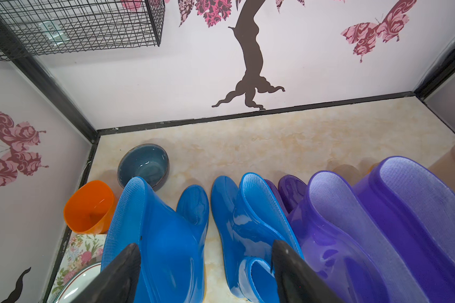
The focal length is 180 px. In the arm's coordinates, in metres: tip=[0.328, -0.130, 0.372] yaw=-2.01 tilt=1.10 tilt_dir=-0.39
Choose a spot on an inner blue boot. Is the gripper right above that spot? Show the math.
Inner blue boot: at (168, 233)
Going straight down, the gripper lands at: (218, 281)
Error right in the image ≈ -0.064 m
Error up in the image ≈ 0.046 m
Image right, in the arm's axes = (cos(yaw), sin(yaw)) = (cos(-2.01), sin(-2.01)) = (-0.425, -0.905)
Image up, in the arm's axes = (-sin(yaw), cos(yaw)) = (0.905, -0.425)
Move = error right · image right + error up · image up = -0.064 · (-0.425, -0.905) + 0.046 · (0.905, -0.425) = (0.069, 0.038) m
New position = tip + move = (0.328, -0.130) + (0.069, 0.038) = (0.397, -0.092) m
Length of the move = √(0.069² + 0.038²) = 0.079 m
Lined up (within 0.02 m)? 0.079 ≥ 0.02, so no
